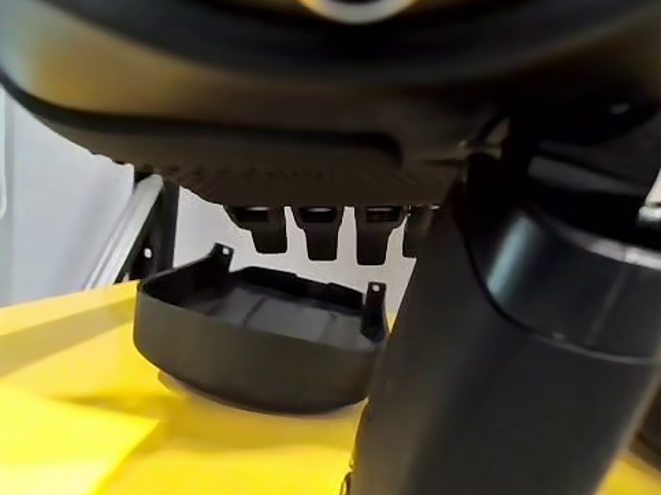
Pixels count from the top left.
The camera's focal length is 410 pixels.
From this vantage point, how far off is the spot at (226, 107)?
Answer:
53 mm.
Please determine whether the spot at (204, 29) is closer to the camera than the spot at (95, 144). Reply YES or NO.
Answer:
YES.
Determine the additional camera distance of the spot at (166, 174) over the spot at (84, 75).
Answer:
24 mm.
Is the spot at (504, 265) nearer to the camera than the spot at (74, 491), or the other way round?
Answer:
The spot at (504, 265).
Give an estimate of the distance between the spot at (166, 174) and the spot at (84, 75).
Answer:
26 mm.
